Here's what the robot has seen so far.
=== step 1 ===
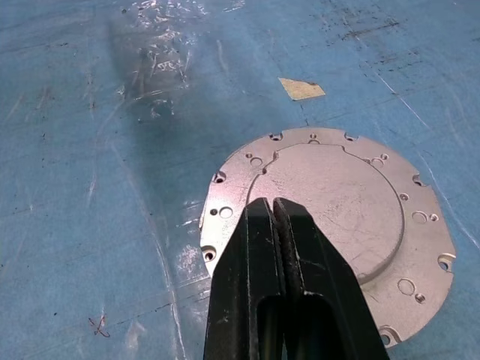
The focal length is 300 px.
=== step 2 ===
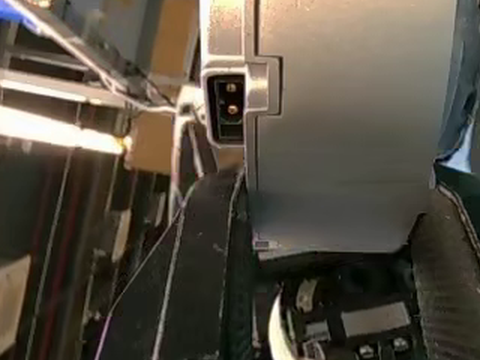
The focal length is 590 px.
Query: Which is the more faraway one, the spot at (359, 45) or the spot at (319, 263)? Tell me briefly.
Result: the spot at (319, 263)
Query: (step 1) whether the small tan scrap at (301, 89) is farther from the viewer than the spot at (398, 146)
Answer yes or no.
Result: yes
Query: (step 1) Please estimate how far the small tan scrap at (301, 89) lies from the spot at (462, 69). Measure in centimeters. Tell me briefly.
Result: Around 12.2 cm.
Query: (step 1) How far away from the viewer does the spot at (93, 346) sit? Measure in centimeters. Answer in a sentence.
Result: It's 12.9 cm away.
